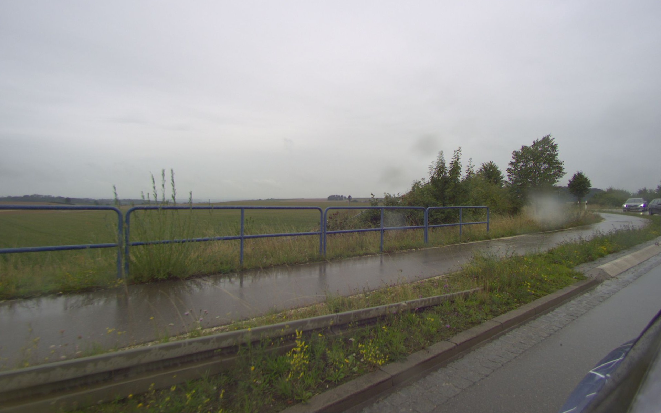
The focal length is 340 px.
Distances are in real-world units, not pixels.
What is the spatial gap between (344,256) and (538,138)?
25726 millimetres

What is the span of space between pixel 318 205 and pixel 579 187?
65.5m

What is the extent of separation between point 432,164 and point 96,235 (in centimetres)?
1400

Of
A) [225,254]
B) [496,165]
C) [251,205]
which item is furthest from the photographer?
[496,165]

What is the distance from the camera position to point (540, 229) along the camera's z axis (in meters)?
15.6

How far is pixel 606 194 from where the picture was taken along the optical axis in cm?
5654

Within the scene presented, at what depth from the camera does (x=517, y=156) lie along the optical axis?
27.8 meters

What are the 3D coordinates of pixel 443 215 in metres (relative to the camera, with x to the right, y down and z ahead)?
(5.26, 0.56, 15.30)

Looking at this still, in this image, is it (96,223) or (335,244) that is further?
(335,244)

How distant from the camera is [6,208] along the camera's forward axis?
4.56 meters

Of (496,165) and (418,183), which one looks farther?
(496,165)

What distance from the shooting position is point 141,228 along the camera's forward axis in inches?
217

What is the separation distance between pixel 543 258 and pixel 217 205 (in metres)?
6.93

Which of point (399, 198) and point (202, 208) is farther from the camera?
point (399, 198)

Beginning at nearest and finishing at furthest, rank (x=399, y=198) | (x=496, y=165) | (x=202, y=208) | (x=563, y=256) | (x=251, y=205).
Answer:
(x=202, y=208) → (x=251, y=205) → (x=563, y=256) → (x=399, y=198) → (x=496, y=165)

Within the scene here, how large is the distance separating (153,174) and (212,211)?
3.65 feet

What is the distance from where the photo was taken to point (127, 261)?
537cm

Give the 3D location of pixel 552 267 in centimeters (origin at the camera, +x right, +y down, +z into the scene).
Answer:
(461, 128, 695)

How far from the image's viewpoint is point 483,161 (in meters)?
46.8

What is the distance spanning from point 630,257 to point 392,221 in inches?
368

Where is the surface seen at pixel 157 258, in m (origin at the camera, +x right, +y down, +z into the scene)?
(-3.01, 0.97, 6.12)

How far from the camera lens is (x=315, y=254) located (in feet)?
25.5

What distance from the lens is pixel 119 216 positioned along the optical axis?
5321 millimetres
